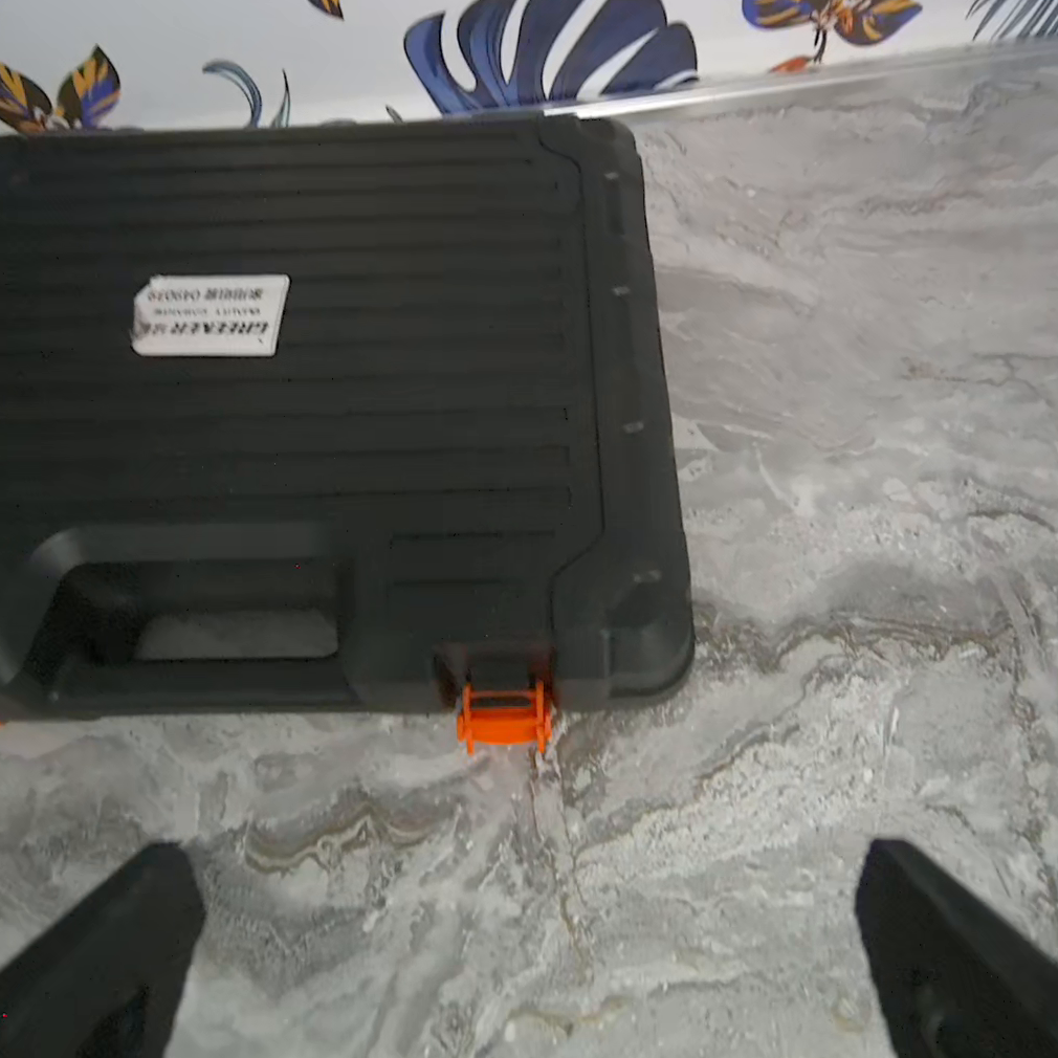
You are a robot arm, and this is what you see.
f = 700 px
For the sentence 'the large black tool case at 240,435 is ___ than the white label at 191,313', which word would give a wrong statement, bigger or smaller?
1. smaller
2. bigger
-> 1
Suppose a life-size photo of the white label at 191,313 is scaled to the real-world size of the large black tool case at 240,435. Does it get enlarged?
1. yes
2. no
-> 1
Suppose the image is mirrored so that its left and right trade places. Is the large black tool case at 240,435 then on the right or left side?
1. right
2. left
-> 1
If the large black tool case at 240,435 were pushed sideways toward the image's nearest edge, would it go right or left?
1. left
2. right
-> 1
